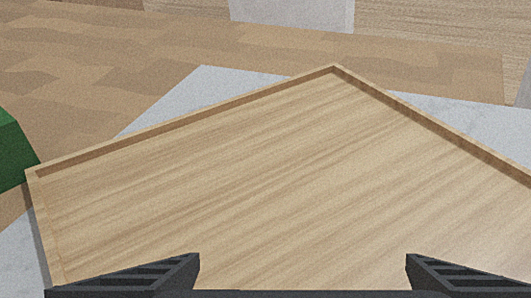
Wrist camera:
### Measure the gap from the fingertips to the tray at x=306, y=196. A rough figure will do.
14 cm

### My fingers vs the spot at x=466, y=200: how far apart, left to right? A rough figure will do.
12 cm right

### Lateral shift needed to align the end effector with the spot at x=137, y=93? A rough figure will do.
18 cm left

### What's the along-axis gap between the gripper tips and the spot at x=137, y=93? A rough figure will do.
29 cm

